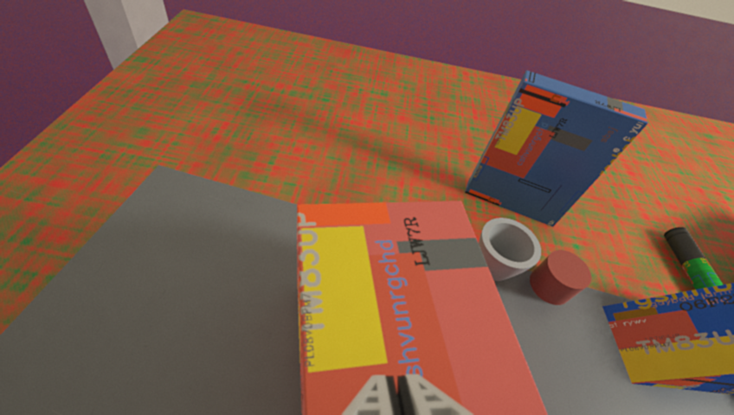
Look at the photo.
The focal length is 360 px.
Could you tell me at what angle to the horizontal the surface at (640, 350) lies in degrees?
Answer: 43 deg.
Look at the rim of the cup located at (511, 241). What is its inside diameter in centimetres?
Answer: 4 centimeters.
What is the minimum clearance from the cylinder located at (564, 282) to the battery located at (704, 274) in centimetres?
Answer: 12 centimeters.
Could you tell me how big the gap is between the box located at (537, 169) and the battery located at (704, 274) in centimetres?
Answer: 11 centimeters.
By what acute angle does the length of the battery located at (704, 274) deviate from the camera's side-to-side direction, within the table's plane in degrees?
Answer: 87 deg.
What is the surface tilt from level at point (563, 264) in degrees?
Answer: 0 deg.
